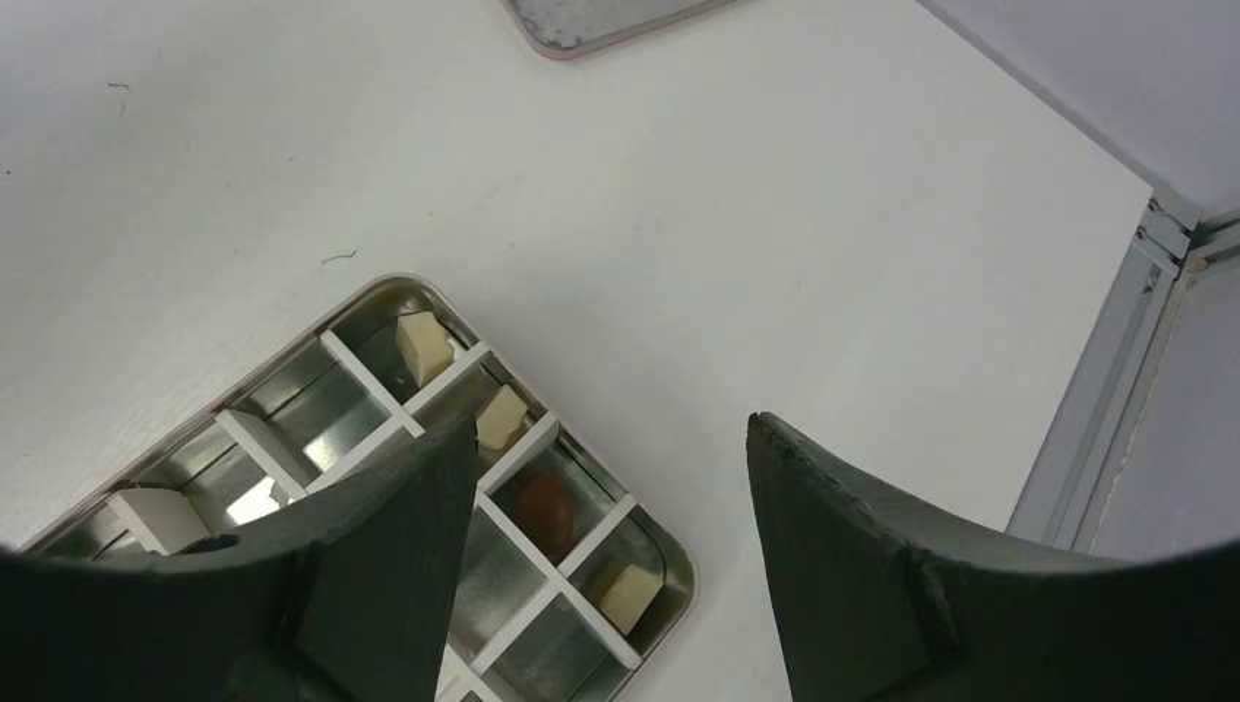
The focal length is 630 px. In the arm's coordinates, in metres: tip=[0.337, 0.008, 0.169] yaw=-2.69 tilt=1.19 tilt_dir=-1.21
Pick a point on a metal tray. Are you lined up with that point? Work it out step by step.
Metal tray: at (325, 413)
Where the gripper would land, going straight down: (542, 478)
Offset right in the picture ~ -0.097 m
Offset up in the picture ~ 0.029 m
Picture right, in the arm's axes = (cos(yaw), sin(yaw)) = (cos(-2.69), sin(-2.69)) = (-0.900, -0.436)
Picture up, in the arm's axes = (-sin(yaw), cos(yaw)) = (0.436, -0.900)
Move = offset right * picture right + offset up * picture up = -0.097 * (-0.900, -0.436) + 0.029 * (0.436, -0.900) = (0.100, 0.016) m
New position = tip + move = (0.337, 0.008) + (0.100, 0.016) = (0.437, 0.024) m
Length of the move = sqrt(0.100**2 + 0.016**2) = 0.101 m
Lined up (within 0.02 m)? 0.101 >= 0.02, so no
